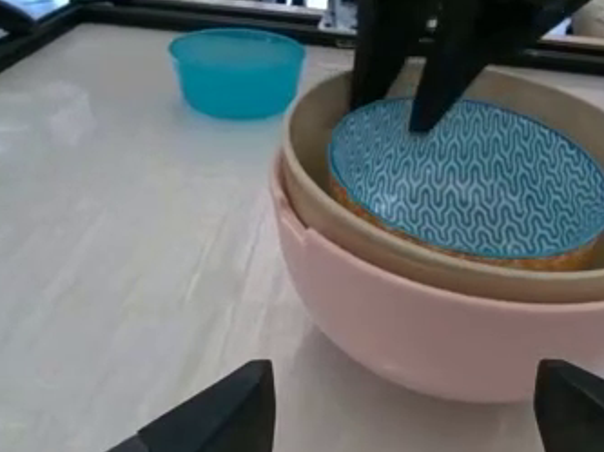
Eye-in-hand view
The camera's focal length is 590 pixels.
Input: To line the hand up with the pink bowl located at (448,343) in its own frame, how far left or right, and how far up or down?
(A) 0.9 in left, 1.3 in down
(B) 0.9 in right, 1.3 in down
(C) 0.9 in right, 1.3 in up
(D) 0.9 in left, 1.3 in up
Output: B
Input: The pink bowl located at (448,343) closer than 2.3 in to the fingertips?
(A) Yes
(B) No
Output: B
